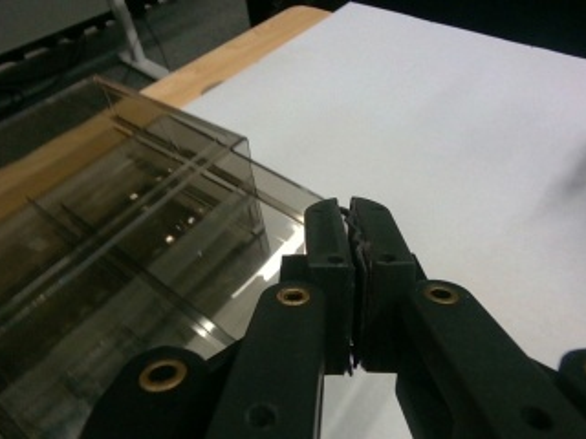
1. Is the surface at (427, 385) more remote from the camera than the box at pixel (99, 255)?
Nope
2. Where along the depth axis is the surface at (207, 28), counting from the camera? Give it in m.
That's 2.00 m.
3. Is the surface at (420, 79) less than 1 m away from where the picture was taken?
Yep
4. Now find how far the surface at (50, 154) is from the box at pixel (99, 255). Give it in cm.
Around 13 cm.
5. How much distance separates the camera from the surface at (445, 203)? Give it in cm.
That's 31 cm.
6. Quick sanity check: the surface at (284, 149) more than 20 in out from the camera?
Nope
